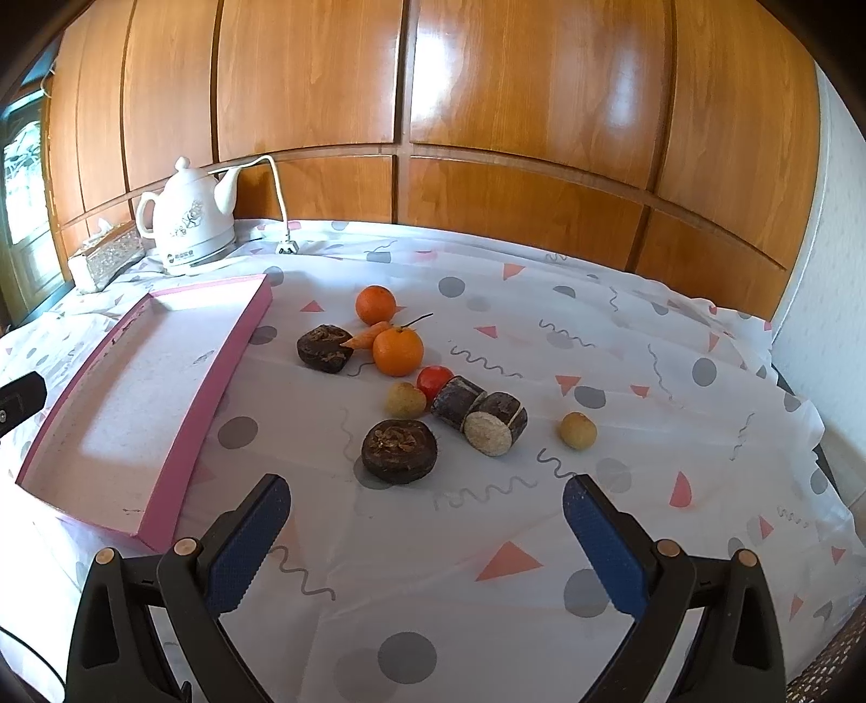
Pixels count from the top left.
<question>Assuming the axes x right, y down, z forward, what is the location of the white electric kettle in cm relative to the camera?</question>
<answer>(-36.1, -24.6, 38.5)</answer>
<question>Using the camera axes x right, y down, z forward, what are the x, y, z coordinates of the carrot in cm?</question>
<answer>(-5.1, -3.1, 26.7)</answer>
